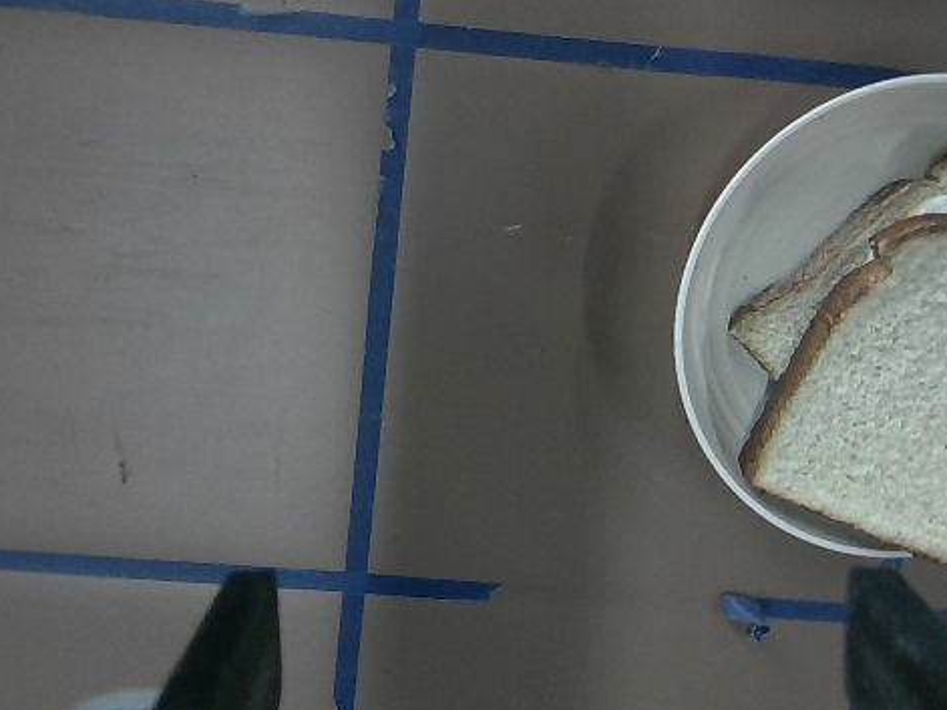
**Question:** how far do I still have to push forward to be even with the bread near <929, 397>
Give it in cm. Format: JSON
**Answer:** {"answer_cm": 20.6}

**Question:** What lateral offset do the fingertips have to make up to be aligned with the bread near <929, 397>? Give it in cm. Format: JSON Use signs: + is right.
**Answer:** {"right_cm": 16.2}

